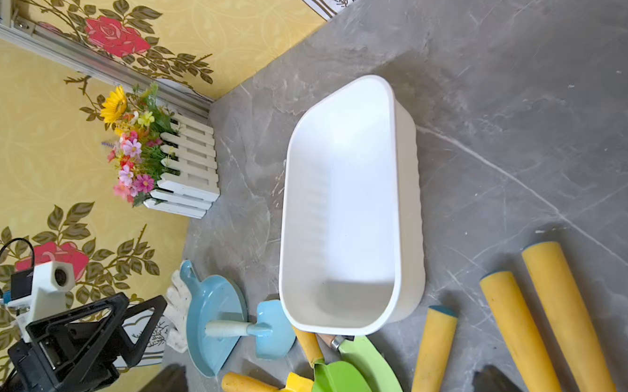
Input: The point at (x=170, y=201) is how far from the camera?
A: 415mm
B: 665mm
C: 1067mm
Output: B
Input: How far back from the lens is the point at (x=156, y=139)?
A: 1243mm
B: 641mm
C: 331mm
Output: B
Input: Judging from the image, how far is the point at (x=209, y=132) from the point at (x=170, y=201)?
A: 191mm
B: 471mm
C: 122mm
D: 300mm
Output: A
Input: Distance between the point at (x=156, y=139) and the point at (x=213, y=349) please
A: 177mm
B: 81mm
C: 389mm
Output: C
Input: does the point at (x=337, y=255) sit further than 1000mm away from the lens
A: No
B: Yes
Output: A
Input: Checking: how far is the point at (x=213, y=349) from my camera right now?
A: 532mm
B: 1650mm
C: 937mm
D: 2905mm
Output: A
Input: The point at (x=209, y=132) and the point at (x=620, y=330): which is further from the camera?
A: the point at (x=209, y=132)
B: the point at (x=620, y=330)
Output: A
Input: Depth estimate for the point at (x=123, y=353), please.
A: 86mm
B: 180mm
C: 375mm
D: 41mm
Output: C
